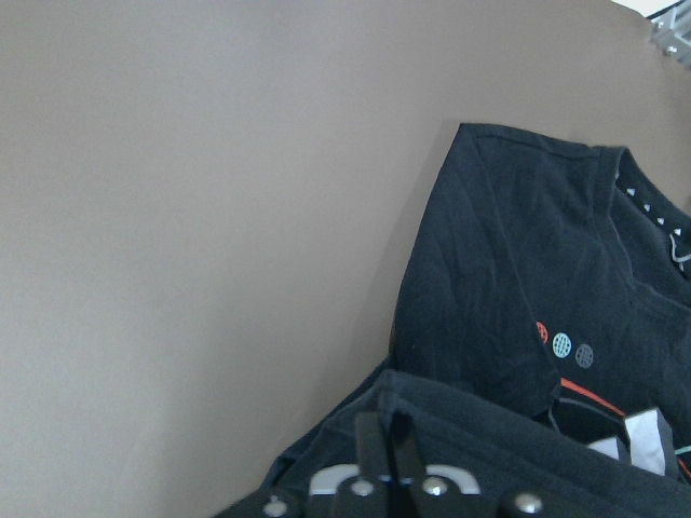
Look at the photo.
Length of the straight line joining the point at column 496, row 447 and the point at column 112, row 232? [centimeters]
22.4
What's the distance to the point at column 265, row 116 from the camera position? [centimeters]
32.3
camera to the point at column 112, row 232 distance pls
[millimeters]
278
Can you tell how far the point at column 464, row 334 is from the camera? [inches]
12.7
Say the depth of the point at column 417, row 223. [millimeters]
339
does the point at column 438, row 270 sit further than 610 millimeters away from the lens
nope
